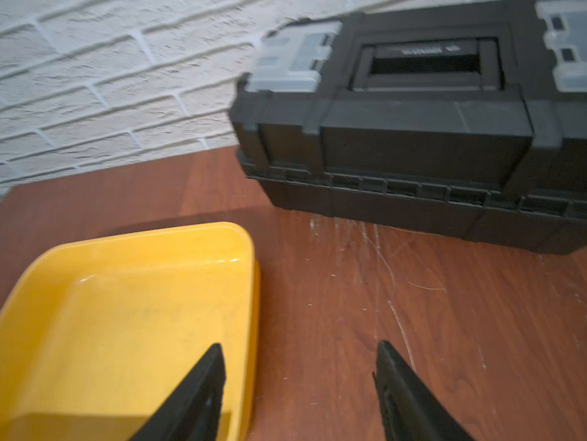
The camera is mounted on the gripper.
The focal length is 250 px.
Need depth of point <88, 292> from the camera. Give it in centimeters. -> 40.8
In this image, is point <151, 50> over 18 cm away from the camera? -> yes
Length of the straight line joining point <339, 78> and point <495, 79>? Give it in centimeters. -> 13.6
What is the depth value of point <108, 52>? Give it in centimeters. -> 41.0
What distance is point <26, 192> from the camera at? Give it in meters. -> 0.611
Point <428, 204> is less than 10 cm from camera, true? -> no
